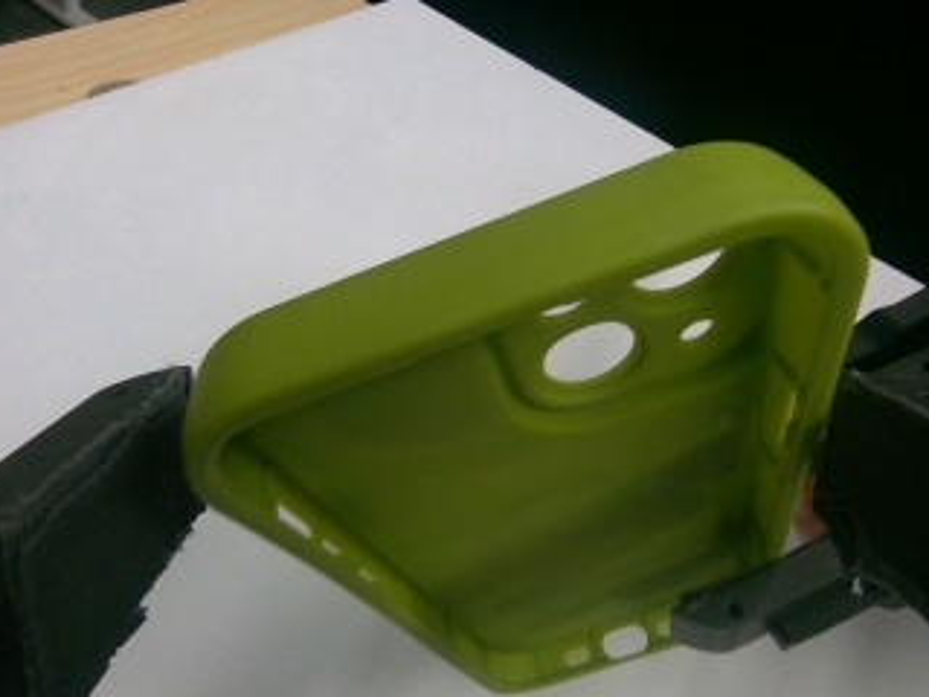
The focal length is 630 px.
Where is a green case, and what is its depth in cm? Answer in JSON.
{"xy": [518, 486], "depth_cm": 11.0}
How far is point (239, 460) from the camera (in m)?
0.082
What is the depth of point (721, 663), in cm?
22.0
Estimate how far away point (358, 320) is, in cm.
7.2
